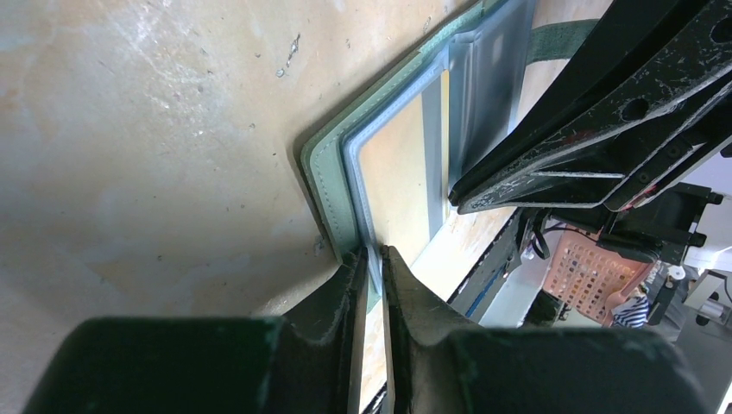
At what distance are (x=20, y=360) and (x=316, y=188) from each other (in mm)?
73

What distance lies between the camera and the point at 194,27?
0.071 m

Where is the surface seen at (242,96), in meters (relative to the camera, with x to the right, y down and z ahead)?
(-0.030, -0.025, 0.085)

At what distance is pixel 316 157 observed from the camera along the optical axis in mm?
105

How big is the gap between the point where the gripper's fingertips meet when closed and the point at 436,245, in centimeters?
8.5

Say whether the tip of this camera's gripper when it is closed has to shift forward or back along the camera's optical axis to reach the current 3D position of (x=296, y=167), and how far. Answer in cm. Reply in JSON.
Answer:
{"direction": "back", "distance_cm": 4.2}

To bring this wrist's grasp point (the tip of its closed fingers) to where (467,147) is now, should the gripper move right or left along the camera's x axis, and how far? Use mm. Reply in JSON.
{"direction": "right", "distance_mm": 46}

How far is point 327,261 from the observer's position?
5.47 inches

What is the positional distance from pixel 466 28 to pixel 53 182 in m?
0.135

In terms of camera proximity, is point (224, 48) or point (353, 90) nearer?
point (224, 48)

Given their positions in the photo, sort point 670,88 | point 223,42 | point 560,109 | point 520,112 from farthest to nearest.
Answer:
1. point 520,112
2. point 560,109
3. point 670,88
4. point 223,42

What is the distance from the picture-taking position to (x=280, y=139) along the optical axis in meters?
0.099

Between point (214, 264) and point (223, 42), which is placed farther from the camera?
point (214, 264)

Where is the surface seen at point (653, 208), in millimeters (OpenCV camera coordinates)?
(289, 1, 379)

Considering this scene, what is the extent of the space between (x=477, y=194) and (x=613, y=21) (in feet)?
0.277

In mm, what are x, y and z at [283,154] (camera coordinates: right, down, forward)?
(-24, -14, 101)

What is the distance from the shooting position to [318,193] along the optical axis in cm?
11.3

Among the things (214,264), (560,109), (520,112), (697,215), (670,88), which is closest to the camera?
(214,264)

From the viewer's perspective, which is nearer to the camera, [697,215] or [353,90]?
[353,90]

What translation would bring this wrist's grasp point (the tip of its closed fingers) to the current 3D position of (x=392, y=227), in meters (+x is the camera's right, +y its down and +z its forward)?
(0.008, -0.011, 0.004)

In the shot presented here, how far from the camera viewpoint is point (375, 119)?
11.4 cm

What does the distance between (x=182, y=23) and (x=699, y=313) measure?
1.173 meters

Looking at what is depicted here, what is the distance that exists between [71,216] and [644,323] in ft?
3.358

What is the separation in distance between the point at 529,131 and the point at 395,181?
66mm

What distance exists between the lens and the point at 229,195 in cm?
9.3

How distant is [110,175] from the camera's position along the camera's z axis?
0.069 m

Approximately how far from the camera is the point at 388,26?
0.376ft
